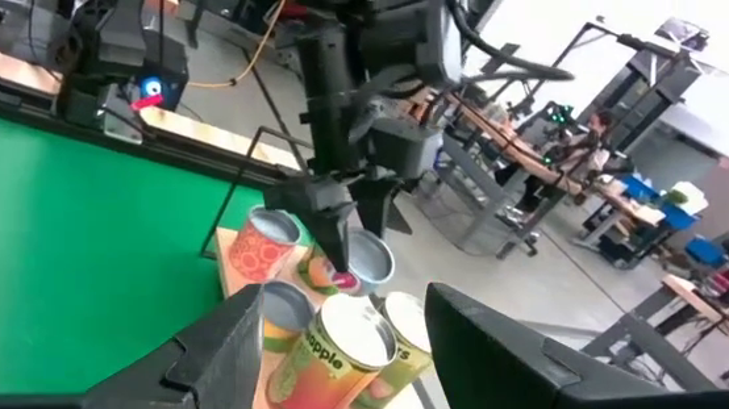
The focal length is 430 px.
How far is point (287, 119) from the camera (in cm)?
368.2
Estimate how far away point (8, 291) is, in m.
0.365
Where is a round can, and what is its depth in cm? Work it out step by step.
Pixel: (269, 236)
Edges: (240, 231), (287, 257)
Apparent span = √((287 − 240)² + (257 − 231)²) = 54 px
Real span ≈ 5.7 cm
Depth = focal length × real span ÷ apparent span = 430 × 5.7 ÷ 54 = 45.4 cm
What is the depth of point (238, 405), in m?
0.082
